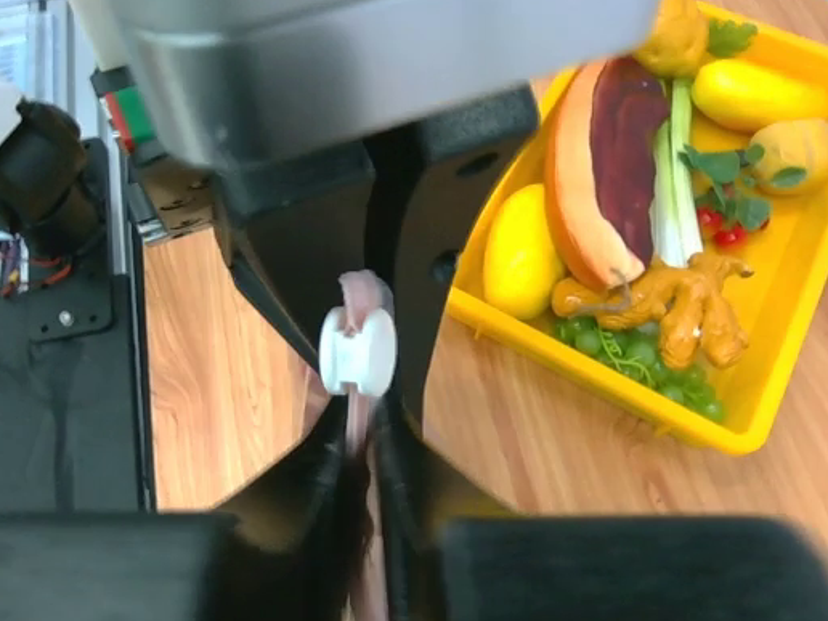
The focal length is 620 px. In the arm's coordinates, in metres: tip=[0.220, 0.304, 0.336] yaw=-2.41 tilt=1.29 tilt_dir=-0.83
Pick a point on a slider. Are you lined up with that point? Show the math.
Slider: pixel (357, 352)
Going straight down, the gripper lands at: (363, 404)
Error right in the image ≈ 0.000 m
Error up in the image ≈ -0.003 m
Image right, in the arm's axes = (cos(yaw), sin(yaw)) = (cos(-2.41), sin(-2.41)) = (-0.744, -0.668)
Image up, in the arm's axes = (-sin(yaw), cos(yaw)) = (0.668, -0.744)
Move = error right × image right + error up × image up = 0.000 × (-0.744, -0.668) + (-0.003) × (0.668, -0.744) = (-0.002, 0.002) m
New position = tip + move = (0.220, 0.304) + (-0.002, 0.002) = (0.218, 0.306) m
Length of the move = √((-0.002)² + 0.002²) = 0.003 m
Lined up (within 0.02 m)? 0.003 < 0.02, so yes
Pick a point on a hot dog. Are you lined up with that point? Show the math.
Hot dog: pixel (604, 162)
Going straight down, the gripper lands at: (363, 404)
Error right in the image ≈ 0.171 m
Error up in the image ≈ 0.255 m
Image right, in the arm's axes = (cos(yaw), sin(yaw)) = (cos(-2.41), sin(-2.41)) = (-0.744, -0.668)
Image up, in the arm's axes = (-sin(yaw), cos(yaw)) = (0.668, -0.744)
Move = error right × image right + error up × image up = 0.171 × (-0.744, -0.668) + 0.255 × (0.668, -0.744) = (0.043, -0.304) m
New position = tip + move = (0.220, 0.304) + (0.043, -0.304) = (0.263, 0.000) m
Length of the move = √(0.043² + (-0.304)²) = 0.307 m
Lined up (within 0.02 m)? 0.307 ≥ 0.02, so no
